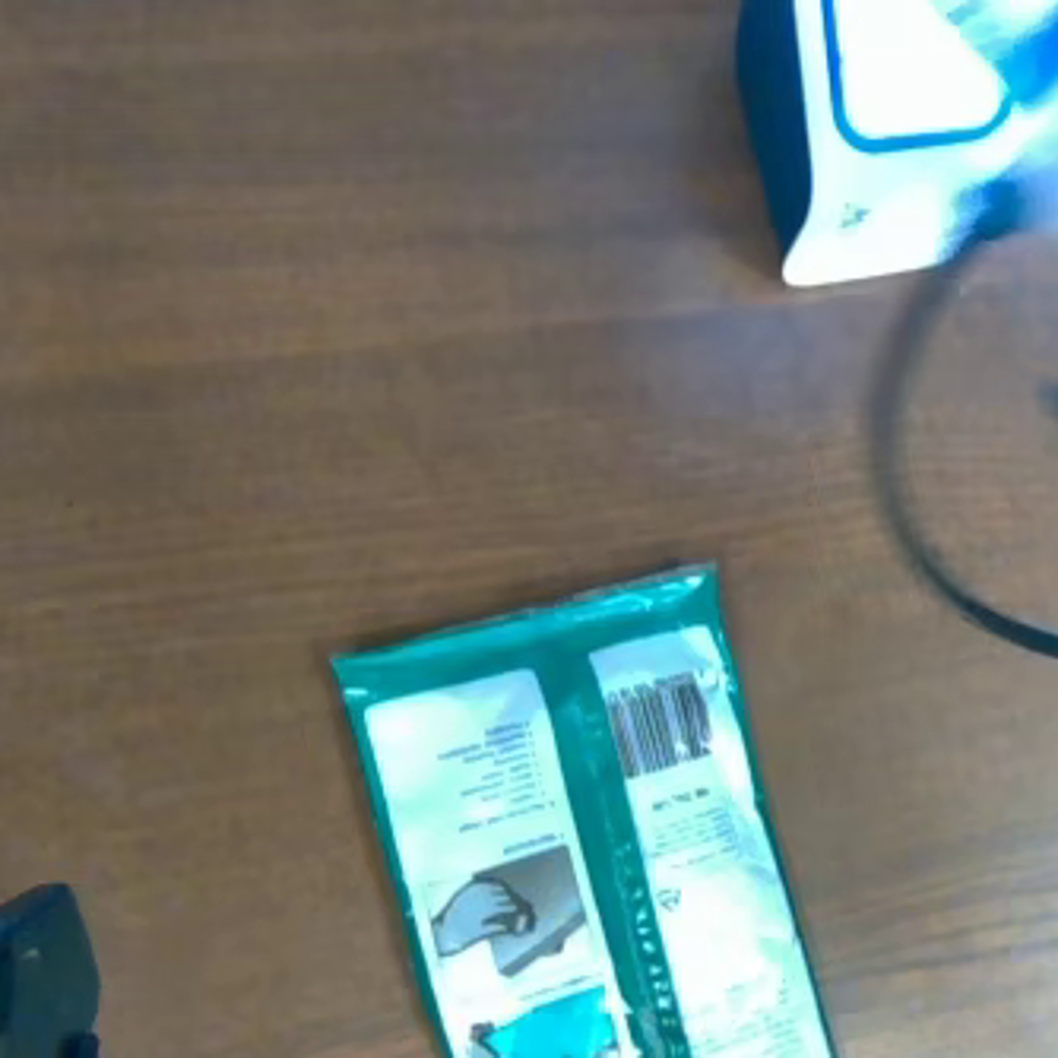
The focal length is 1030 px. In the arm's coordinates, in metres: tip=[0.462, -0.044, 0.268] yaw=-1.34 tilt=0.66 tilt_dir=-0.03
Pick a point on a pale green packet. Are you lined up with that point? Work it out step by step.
Pale green packet: at (552, 733)
Where the gripper would land if it went straight down: (452, 807)
Offset right in the picture: about 0.034 m
Offset up in the picture: about 0.026 m
Picture right, in the arm's axes = (cos(yaw), sin(yaw)) = (cos(-1.34), sin(-1.34)) = (0.229, -0.973)
Picture up, in the arm's axes = (-sin(yaw), cos(yaw)) = (0.973, 0.229)
Move = offset right * picture right + offset up * picture up = 0.034 * (0.229, -0.973) + 0.026 * (0.973, 0.229) = (0.033, -0.027) m
Target = tip + move = (0.462, -0.044) + (0.033, -0.027) = (0.495, -0.071) m
Length of the move = sqrt(0.033^2 + (-0.027)^2) = 0.043 m
Lined up (within 0.02 m)? 0.043 >= 0.02, so no
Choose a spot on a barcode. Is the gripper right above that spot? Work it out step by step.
Barcode: at (657, 711)
Where the gripper would land if it went straight down: (452, 807)
Offset right in the picture: about 0.072 m
Offset up in the picture: about 0.034 m
Picture right, in the arm's axes = (cos(yaw), sin(yaw)) = (cos(-1.34), sin(-1.34)) = (0.229, -0.973)
Picture up, in the arm's axes = (-sin(yaw), cos(yaw)) = (0.973, 0.229)
Move = offset right * picture right + offset up * picture up = 0.072 * (0.229, -0.973) + 0.034 * (0.973, 0.229) = (0.050, -0.062) m
Target = tip + move = (0.462, -0.044) + (0.050, -0.062) = (0.512, -0.106) m
Length of the move = sqrt(0.050^2 + (-0.062)^2) = 0.080 m
Lined up (within 0.02 m)? 0.080 >= 0.02, so no
